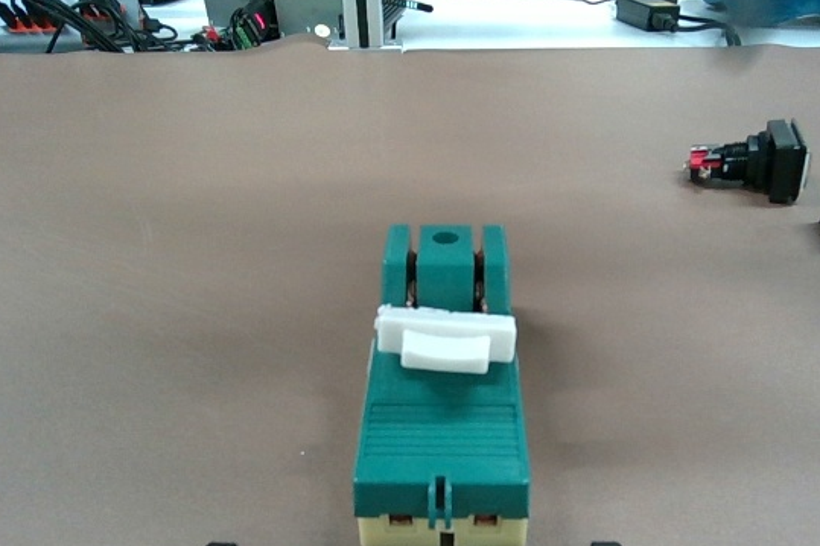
longest dimension the white toggle
=> 40 mm.
Find the distance between the switch and the camera.
=> 157 mm.
How far does the camera sit from the white toggle?
=> 169 mm.
